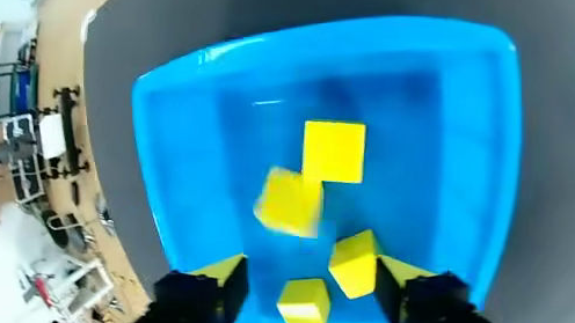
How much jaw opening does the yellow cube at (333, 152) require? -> 30 millimeters.
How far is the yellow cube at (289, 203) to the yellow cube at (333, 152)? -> 35 millimeters.
